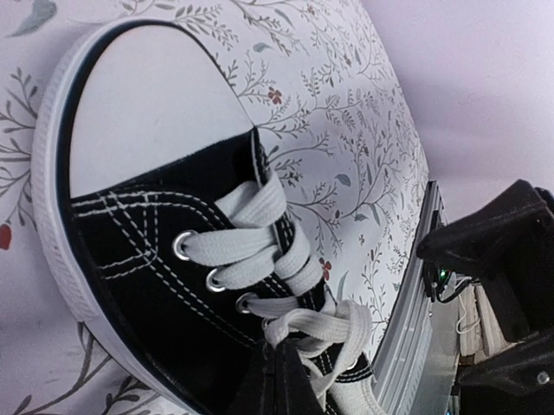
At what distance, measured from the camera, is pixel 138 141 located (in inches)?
2.84

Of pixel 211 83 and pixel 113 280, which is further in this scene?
pixel 211 83

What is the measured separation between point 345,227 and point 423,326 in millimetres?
269

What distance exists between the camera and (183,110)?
0.081 metres

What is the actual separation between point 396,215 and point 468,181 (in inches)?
15.72

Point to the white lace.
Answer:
(338,324)

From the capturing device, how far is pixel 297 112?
0.677 ft

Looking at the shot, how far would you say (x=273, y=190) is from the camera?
3.68 inches

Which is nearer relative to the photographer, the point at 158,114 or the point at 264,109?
the point at 158,114

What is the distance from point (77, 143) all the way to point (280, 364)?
82mm

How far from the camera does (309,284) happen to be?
0.102 meters

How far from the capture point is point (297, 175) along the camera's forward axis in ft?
0.632

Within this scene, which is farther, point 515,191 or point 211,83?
point 515,191

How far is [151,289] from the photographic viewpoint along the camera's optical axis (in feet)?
0.251

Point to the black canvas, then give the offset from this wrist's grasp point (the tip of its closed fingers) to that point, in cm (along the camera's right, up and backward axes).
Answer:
[147, 233], offset (-3.5, 4.4, 1.9)

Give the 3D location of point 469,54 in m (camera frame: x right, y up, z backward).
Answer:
(0.384, 0.295, -0.443)

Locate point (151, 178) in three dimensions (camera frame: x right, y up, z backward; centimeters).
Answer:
(-3.3, 0.7, -7.4)

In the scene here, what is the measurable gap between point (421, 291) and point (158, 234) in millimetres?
417

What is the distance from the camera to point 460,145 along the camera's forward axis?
1.813 ft
